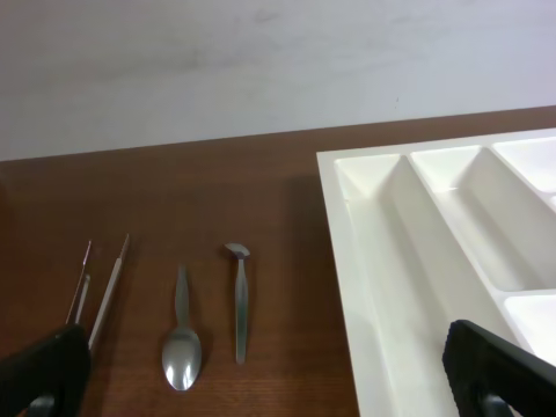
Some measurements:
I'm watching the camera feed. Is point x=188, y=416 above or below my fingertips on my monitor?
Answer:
below
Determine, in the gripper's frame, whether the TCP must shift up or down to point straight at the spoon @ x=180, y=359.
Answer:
down
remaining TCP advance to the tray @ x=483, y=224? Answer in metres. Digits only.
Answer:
0.254
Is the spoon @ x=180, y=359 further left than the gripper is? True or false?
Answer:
true
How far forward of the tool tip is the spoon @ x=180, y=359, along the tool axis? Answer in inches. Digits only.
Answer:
4.6
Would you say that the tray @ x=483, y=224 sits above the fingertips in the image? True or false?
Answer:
true
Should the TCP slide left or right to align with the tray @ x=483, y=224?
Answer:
right
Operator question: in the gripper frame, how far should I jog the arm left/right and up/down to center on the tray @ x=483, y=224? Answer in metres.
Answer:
0.209 to the right, 0.102 down
